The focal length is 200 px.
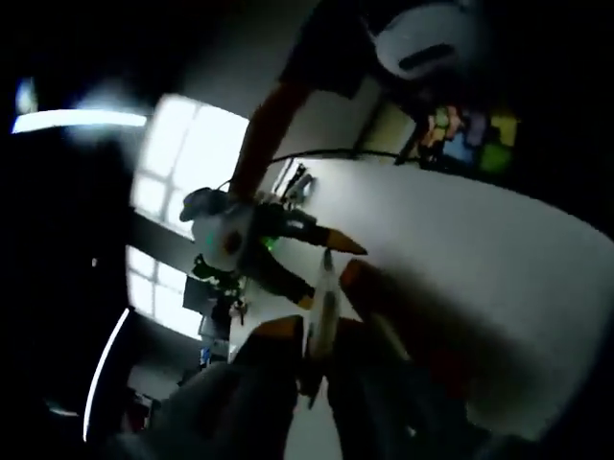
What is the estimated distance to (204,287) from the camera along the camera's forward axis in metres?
2.404

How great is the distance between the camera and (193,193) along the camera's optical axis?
0.590ft

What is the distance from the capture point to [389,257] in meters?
0.254

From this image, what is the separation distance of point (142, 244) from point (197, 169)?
1.552 metres

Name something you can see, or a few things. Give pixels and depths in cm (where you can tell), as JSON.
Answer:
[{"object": "white table", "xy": [460, 240], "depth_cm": 16.4}, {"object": "thin pale utensil", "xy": [323, 307]}]

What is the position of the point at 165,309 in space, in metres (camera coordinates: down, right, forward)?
(1.531, -2.767, 2.762)

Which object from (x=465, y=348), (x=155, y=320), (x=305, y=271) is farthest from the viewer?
(x=155, y=320)

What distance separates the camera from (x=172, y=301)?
2745 mm

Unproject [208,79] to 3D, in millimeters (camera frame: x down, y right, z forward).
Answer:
(-1835, -1304, 1729)

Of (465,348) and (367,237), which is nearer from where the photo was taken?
(465,348)

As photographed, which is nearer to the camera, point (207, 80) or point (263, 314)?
point (263, 314)

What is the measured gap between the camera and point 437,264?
0.594 ft

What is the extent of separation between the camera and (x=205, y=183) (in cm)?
227.2

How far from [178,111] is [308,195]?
2.407 meters

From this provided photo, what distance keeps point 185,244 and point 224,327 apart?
1.507m

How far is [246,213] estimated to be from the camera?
0.207 m

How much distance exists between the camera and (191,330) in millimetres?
3050

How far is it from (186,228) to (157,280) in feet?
4.021
